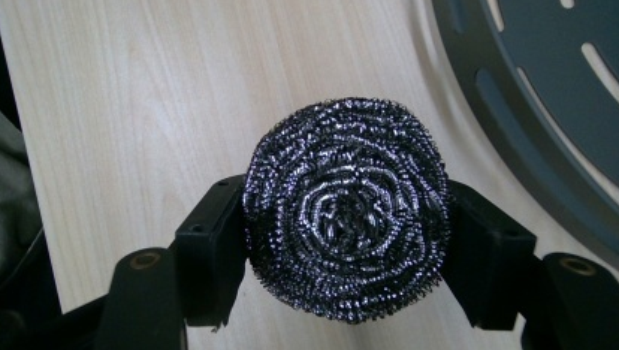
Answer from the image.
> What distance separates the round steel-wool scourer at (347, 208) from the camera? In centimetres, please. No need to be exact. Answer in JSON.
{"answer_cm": 6}
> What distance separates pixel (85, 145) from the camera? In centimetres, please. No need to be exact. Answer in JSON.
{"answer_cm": 17}
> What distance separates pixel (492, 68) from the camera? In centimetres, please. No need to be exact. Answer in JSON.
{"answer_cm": 15}
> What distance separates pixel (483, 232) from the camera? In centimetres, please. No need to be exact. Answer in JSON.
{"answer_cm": 7}
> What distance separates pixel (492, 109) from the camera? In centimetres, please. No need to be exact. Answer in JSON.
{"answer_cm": 16}
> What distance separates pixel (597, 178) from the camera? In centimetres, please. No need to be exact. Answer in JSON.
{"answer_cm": 17}
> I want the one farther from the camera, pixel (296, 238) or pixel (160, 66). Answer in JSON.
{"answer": "pixel (160, 66)"}
